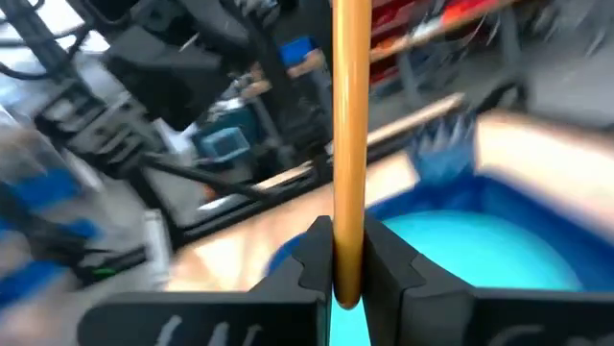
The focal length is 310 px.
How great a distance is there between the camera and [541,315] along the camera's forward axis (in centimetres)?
3.5

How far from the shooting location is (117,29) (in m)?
0.20

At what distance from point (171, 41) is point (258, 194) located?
0.47 metres

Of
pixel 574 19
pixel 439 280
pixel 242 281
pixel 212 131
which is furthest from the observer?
pixel 574 19

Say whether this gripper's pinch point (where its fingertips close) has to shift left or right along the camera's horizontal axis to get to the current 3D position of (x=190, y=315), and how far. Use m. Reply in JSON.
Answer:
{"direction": "left", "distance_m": 0.024}

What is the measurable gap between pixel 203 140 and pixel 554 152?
2259 mm

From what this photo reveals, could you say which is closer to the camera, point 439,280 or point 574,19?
point 439,280

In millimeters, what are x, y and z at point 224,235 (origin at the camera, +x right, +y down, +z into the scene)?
(-176, 129, 651)

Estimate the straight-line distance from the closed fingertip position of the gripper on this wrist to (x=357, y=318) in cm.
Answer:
24.7

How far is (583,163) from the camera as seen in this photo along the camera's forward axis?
1.251 feet

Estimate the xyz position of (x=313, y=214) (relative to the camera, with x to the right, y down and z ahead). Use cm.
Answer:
(1.0, 7.4, 56.9)

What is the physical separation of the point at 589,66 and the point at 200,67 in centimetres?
336.7

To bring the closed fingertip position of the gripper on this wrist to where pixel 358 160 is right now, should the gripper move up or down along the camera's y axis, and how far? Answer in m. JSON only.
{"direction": "up", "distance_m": 0.022}

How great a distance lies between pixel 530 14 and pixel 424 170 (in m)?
4.01

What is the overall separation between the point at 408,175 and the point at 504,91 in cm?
27.9

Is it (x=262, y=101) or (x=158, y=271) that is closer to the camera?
(x=158, y=271)

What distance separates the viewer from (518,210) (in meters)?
0.35

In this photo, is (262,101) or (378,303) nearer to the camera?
(378,303)

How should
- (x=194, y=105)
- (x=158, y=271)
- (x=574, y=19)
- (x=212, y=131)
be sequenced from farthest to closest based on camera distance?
(x=574, y=19) > (x=212, y=131) > (x=158, y=271) > (x=194, y=105)

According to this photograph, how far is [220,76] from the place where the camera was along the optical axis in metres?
0.15

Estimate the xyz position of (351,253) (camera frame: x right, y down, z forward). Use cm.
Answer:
(1.2, 2.1, 8.4)

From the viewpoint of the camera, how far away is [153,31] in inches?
7.37

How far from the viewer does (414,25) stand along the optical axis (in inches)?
130.16

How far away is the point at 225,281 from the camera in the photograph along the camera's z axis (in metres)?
0.49

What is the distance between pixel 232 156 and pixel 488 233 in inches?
87.97

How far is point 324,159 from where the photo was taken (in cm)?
65.5

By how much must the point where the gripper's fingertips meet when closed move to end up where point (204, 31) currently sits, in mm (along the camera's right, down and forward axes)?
(-70, -101, 70)
